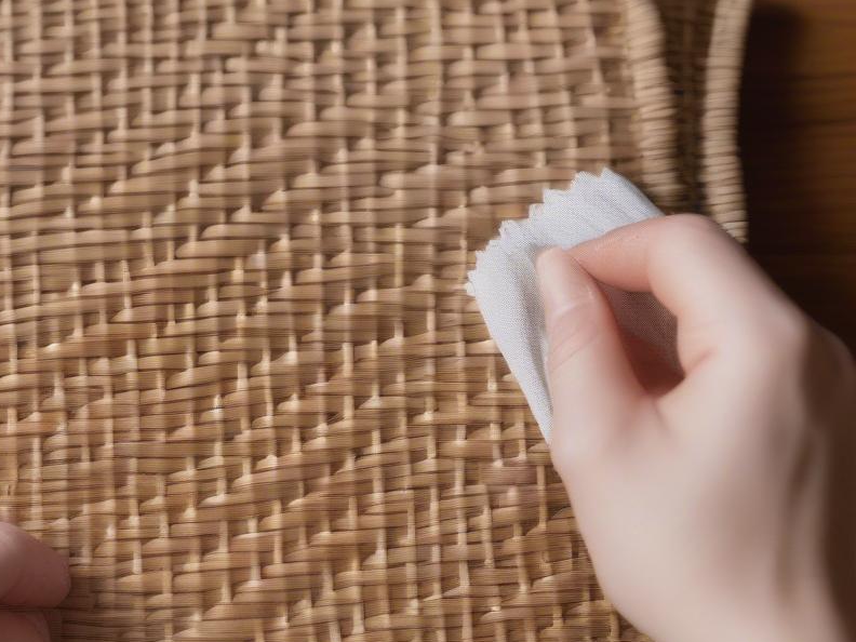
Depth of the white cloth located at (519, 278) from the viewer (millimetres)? 503 mm.
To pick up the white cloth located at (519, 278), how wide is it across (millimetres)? 75 mm.
